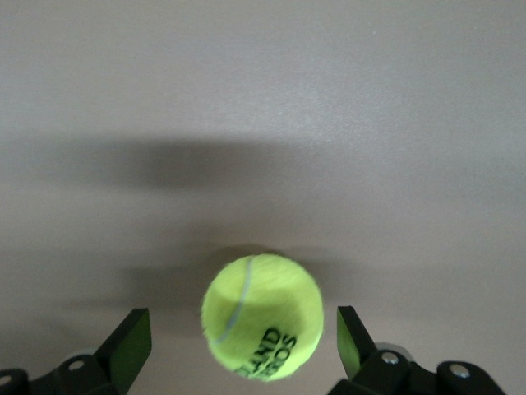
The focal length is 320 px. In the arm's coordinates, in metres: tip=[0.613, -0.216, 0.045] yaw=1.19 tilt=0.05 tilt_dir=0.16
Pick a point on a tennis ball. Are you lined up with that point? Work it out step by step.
Tennis ball: at (261, 312)
Spot straight below the gripper: (244, 314)
Offset right in the image ≈ 0.009 m
Offset up in the image ≈ 0.005 m
Image right, in the arm's axes = (cos(yaw), sin(yaw)) = (cos(1.19), sin(1.19)) = (0.372, 0.928)
Image up, in the arm's axes = (-sin(yaw), cos(yaw)) = (-0.928, 0.372)
Move = offset right * image right + offset up * image up = 0.009 * (0.372, 0.928) + 0.005 * (-0.928, 0.372) = (-0.001, 0.010) m
Goal = tip + move = (0.613, -0.216) + (-0.001, 0.010) = (0.612, -0.206) m
Distance to move = sqrt((-0.001)^2 + 0.010^2) = 0.010 m
Lined up (within 0.02 m)? 0.010 < 0.02, so yes
